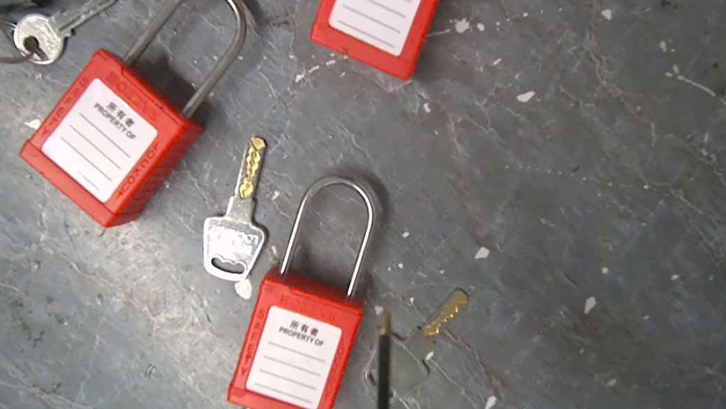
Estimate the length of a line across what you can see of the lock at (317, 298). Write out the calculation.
True size ≈ 3.7 cm
Edge pixels: (262, 281), (363, 313)
Size in the image = sqrt((363 - 262)^2 + (313 - 281)^2) = 106 px
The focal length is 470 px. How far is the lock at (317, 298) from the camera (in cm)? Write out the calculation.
Depth = focal length * true size / size in the image = 470 * 3.7 / 106 = 16.4 cm
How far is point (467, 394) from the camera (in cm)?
19.8
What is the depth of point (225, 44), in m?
0.183
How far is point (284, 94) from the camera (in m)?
0.185
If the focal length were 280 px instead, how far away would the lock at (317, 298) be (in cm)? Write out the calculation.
Depth = focal length * true size / size in the image = 280 * 3.7 / 106 = 9.8 cm
